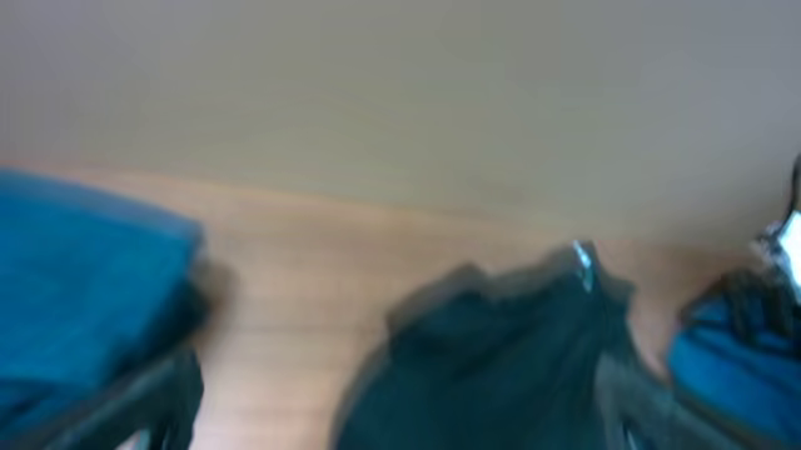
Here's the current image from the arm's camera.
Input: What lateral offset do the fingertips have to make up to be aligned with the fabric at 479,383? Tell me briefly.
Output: I'd say 4 inches right.
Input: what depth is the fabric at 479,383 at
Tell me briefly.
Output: Roughly 19 inches from the viewpoint.
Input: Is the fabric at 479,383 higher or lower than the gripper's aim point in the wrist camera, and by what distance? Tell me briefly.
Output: I'd say 13 inches down.
